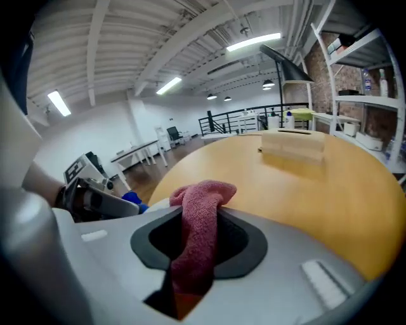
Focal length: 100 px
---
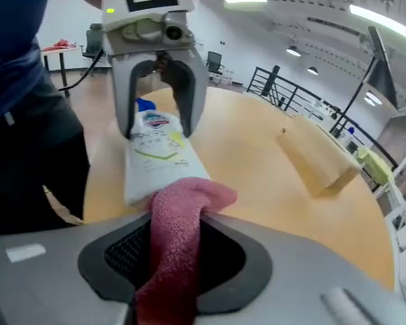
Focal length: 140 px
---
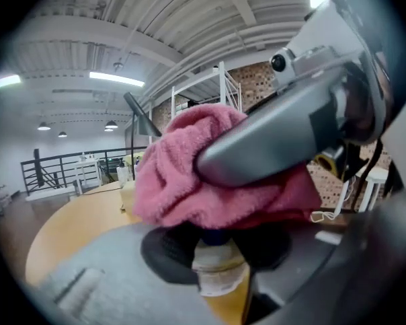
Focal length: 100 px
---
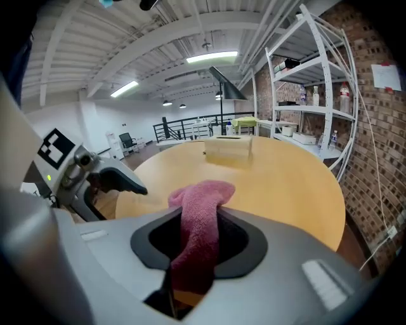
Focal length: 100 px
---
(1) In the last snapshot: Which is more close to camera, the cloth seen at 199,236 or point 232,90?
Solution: From the camera's viewpoint, the closer of the cloth seen at 199,236 and point 232,90 is the cloth seen at 199,236.
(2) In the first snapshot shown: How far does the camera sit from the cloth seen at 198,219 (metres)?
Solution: The distance between the lens and the cloth seen at 198,219 is 0.08 m.
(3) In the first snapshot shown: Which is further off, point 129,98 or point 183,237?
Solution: Of point 129,98 and point 183,237, the more remote from the camera is point 129,98.
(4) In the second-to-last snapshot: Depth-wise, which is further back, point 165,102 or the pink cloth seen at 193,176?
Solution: Comparing the pink cloth seen at 193,176 and point 165,102, the more distant object is point 165,102.
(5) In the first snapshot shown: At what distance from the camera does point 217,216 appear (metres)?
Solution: Seen from the camera, point 217,216 lies at a depth of 0.08 m.
